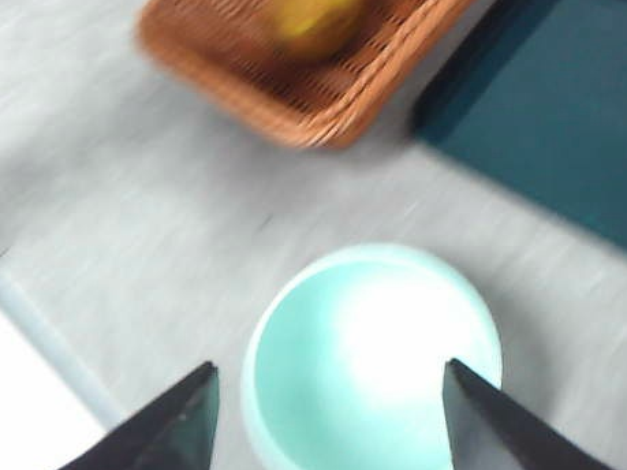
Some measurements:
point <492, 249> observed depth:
0.344 m.
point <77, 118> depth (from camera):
0.496 m.
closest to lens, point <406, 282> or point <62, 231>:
Point <406, 282>.
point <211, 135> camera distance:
0.446 m.
